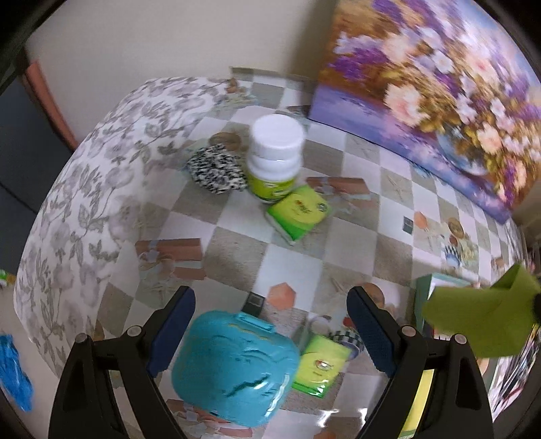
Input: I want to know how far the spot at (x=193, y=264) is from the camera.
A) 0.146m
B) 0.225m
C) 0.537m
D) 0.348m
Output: B
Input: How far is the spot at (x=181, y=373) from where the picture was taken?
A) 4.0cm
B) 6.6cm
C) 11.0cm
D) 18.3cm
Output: C
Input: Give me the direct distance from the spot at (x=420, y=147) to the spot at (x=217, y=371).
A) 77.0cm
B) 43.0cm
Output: B
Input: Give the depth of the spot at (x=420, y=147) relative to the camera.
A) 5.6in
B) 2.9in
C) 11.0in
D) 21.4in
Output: C
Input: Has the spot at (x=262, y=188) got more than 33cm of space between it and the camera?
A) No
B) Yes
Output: A
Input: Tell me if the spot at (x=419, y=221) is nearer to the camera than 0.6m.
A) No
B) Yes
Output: B
